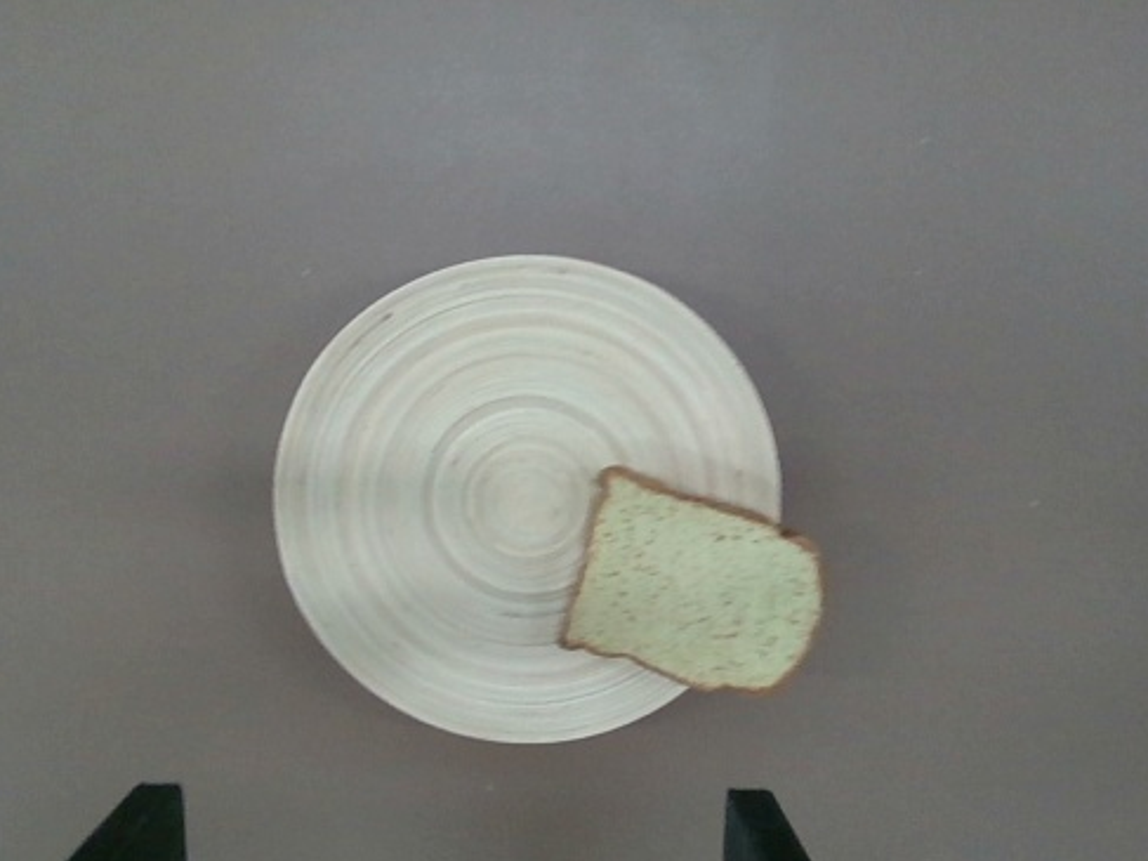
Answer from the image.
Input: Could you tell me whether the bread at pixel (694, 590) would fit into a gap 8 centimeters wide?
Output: No
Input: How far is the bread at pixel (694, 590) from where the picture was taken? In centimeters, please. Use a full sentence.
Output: The bread at pixel (694, 590) lies at roughly 53.7 centimeters from the camera.
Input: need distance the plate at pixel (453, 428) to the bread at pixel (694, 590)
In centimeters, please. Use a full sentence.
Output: The direct distance between the plate at pixel (453, 428) and the bread at pixel (694, 590) works out to 17.3 centimeters.
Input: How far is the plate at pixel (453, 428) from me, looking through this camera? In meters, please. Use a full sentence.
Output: From where the picture was taken, the plate at pixel (453, 428) is about 0.556 meters away.
